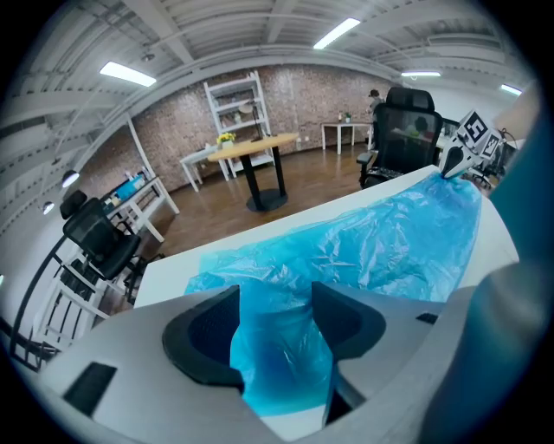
[request] what's the real distance the bag at pixel 381,234 to the spot at pixel 305,255
Use m. Roughly is fine. Return JSON.
[reply] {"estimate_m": 0.1}
[request] Distance between the spot at pixel 384,199 and the table at pixel 260,230 please
Use m. Roughly is fine. Return JSON.
[reply] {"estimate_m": 0.2}
[request] Say the depth of the spot at pixel 260,202. Use m. Roughly is fine. Return JSON.
[reply] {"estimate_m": 1.5}
[request] the depth at the spot at pixel 191,200? Use m. Roughly is fine. Return JSON.
[reply] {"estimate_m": 2.3}
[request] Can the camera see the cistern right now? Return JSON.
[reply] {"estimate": false}
